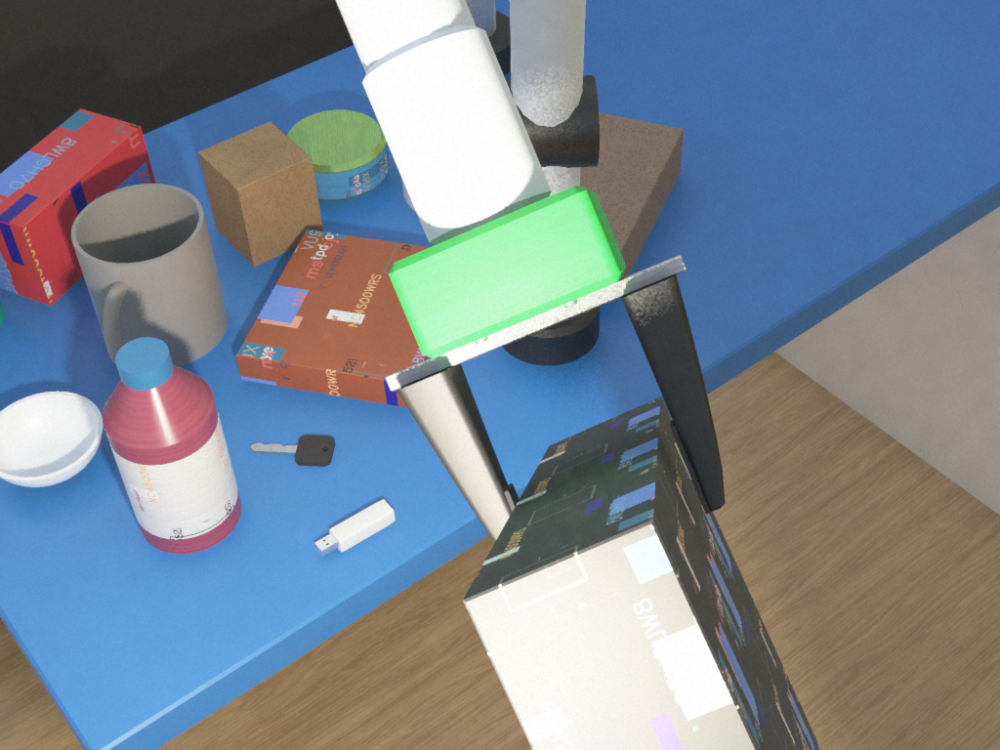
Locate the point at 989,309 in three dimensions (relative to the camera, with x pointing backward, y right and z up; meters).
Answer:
(-1.661, 0.606, 0.082)

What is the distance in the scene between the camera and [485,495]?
19.34 inches

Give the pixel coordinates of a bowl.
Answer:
(48,437)

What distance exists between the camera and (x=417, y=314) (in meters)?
0.467

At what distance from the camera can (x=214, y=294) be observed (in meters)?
0.948

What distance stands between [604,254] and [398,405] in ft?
1.568

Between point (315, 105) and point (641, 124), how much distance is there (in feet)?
0.977

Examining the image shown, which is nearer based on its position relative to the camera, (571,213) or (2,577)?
(571,213)

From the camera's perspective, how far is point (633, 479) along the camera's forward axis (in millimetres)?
434

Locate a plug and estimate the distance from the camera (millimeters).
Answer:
(356, 528), 831 millimeters

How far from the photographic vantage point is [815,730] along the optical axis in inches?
63.06

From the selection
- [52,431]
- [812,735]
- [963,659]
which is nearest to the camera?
[812,735]

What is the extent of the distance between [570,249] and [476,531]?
0.431m

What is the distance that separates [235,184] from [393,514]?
0.963ft

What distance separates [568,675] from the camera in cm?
36.6

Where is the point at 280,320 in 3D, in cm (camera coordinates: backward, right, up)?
(-94.8, -15.5, 3.8)

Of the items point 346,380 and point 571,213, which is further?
point 346,380

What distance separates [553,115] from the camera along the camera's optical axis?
804 mm

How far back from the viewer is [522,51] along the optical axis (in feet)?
2.527
